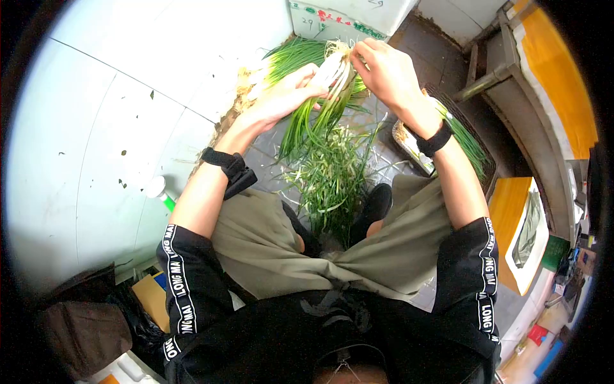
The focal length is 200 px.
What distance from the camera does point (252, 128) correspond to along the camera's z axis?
0.261 metres

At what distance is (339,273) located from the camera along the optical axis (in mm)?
403

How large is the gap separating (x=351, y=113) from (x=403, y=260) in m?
0.615

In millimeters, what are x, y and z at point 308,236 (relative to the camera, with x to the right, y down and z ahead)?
(14, 184, 784)

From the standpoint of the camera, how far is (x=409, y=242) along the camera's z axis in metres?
0.363

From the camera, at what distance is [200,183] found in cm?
25.0

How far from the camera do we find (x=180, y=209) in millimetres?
245

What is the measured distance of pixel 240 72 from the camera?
2.073ft

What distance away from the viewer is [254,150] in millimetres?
786

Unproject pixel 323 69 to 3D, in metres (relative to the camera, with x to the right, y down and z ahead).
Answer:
(0.030, -0.193, 0.264)

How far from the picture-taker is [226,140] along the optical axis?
0.850ft

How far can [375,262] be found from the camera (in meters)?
0.396

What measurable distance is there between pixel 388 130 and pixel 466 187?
0.630 m

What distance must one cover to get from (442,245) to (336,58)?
37.8 cm

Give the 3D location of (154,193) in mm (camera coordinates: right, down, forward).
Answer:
(-465, 5, 477)

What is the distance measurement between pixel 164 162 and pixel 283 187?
476mm
